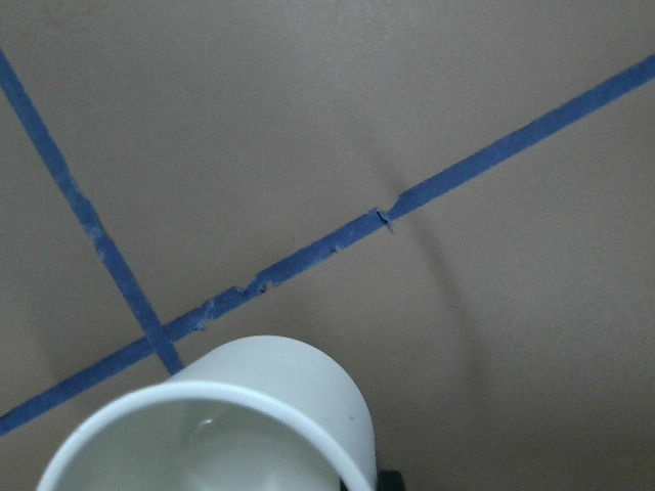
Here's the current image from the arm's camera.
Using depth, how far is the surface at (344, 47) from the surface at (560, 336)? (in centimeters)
About 17.0 cm

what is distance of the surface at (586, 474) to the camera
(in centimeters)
About 22.6 cm

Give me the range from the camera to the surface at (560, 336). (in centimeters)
About 22.3 cm

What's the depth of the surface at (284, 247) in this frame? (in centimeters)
About 22.9 cm

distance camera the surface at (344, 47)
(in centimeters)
About 22.2 cm

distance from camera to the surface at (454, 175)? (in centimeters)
About 22.2 cm

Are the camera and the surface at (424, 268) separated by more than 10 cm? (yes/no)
Yes

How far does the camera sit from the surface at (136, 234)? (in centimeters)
About 23.2 cm

